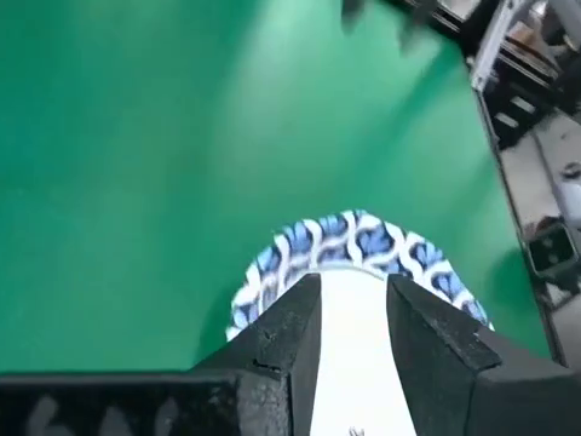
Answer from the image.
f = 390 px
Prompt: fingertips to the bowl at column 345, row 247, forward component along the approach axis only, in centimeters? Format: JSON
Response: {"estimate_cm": 14.2}

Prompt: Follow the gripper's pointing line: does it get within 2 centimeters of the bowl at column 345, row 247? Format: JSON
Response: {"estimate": false}

